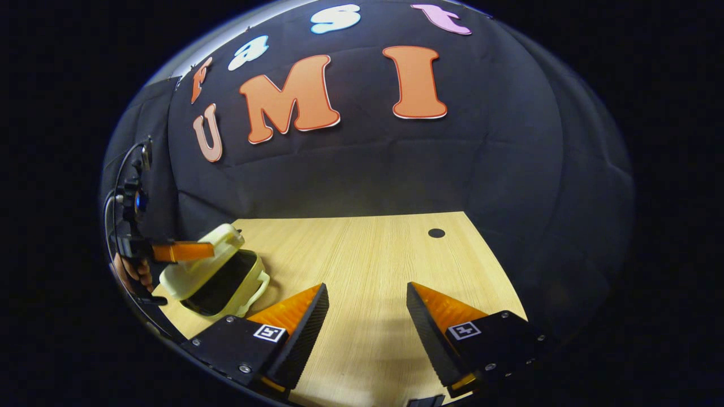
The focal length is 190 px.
> How far back from the lens is the counter at pixel x=373, y=265 in centimeters?
approximately 44.6 centimetres
> Compute the depth of point x=487, y=118 in camera coordinates. Give it in centimeters.
approximately 38.5 centimetres
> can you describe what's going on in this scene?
a gripper with black and orange fingers is held over a light wood table, and a pale yellow container with its lid open sits on the left. another orange-tipped gripper is at the lid, with a hand visible near it. behind the table is a dark cloth backdrop with colorful letters spelling "fast umi".
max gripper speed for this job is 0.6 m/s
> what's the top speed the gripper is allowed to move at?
0.6 m/s
> Depth reading at point x=310, y=149 in centimeters?
approximately 54.0 centimetres
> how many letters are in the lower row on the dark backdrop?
there are three letters in the lower row.
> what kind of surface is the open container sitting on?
a light wooden tabletop
